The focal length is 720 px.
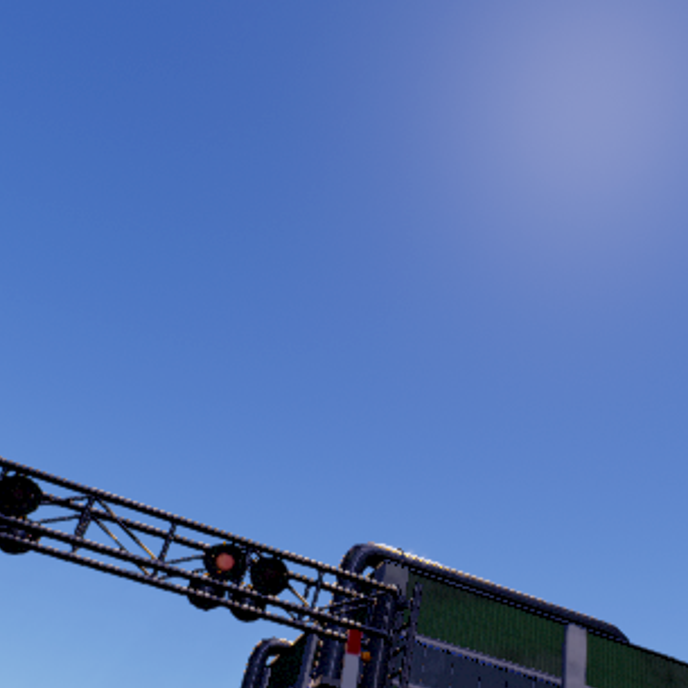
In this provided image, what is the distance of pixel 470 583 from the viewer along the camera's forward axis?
2694cm

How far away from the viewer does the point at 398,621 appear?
1367cm

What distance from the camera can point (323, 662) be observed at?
23.3 m

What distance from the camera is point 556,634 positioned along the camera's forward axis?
85.3 feet

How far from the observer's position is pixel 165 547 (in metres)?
12.3

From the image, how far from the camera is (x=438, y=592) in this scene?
25440 mm

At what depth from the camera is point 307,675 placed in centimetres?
2946

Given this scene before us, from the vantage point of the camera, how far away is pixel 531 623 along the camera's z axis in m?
25.9

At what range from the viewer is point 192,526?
1268 centimetres
